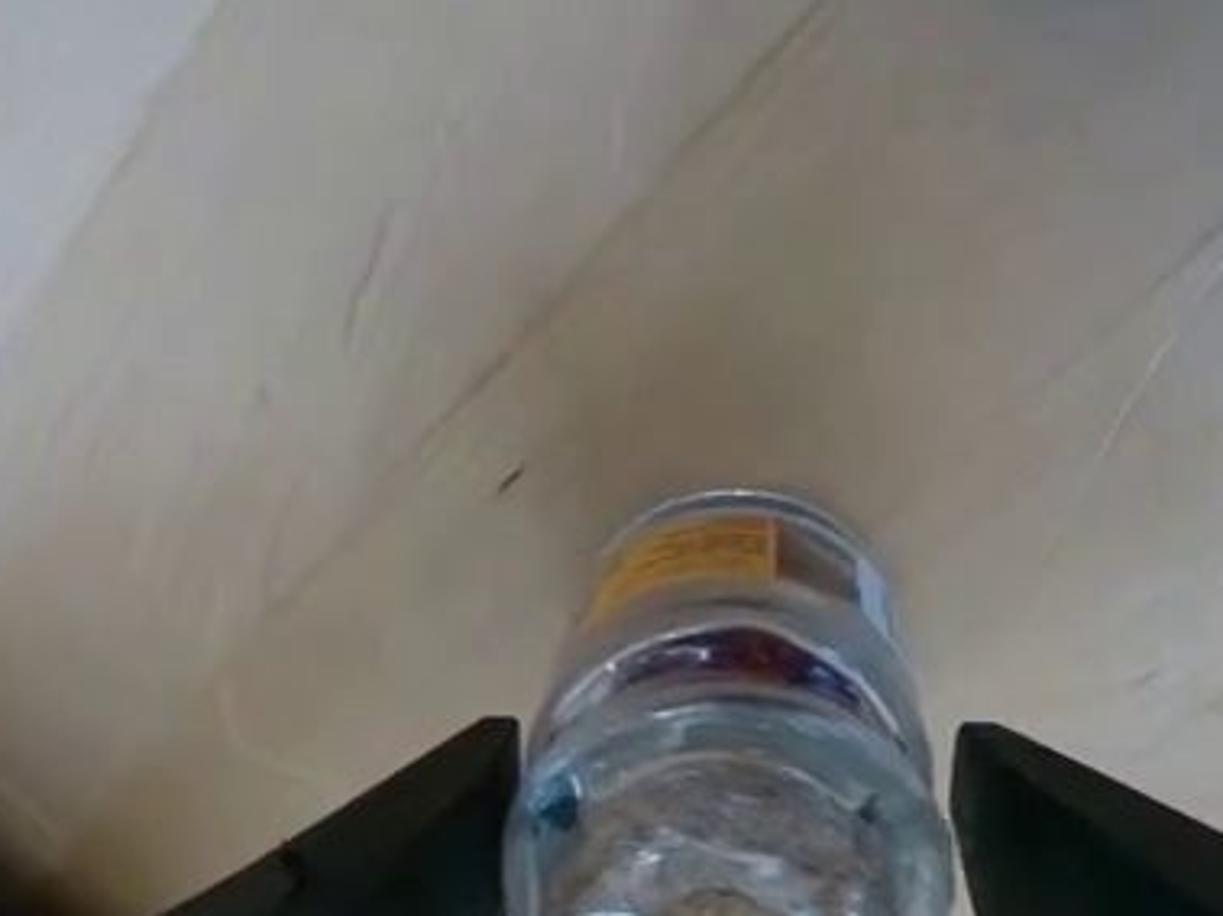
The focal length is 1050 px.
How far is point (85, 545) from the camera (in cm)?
14.0
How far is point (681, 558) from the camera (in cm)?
11.2
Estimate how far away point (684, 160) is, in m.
0.113
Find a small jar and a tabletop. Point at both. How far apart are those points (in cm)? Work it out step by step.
Small jar: pixel (726, 784), depth ≈ 8.4 cm
Tabletop: pixel (82, 315), depth ≈ 12.7 cm
Difference across the image ≈ 8.9 cm
Depth difference = 12.7 - 8.4 = 4.3 cm
Distance = √(difference across the image² + depth difference²) = √(8.9² + 4.3²) = 9.9 cm
